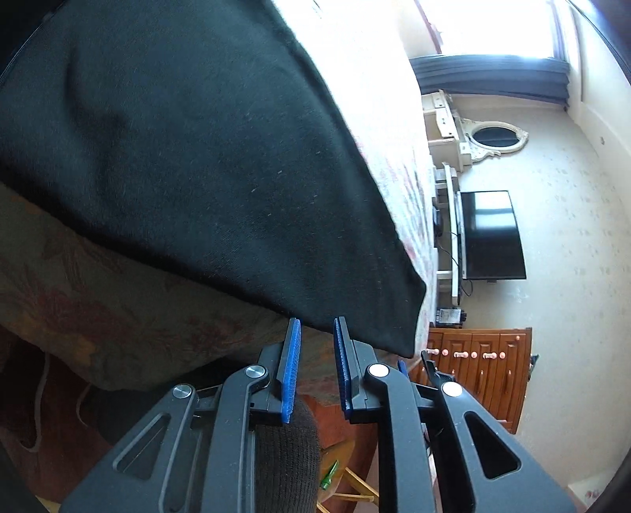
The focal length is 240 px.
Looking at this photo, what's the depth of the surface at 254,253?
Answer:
97 mm.
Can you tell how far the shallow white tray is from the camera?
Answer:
Can't see any shallow white tray.
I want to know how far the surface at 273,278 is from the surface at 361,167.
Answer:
138 mm.
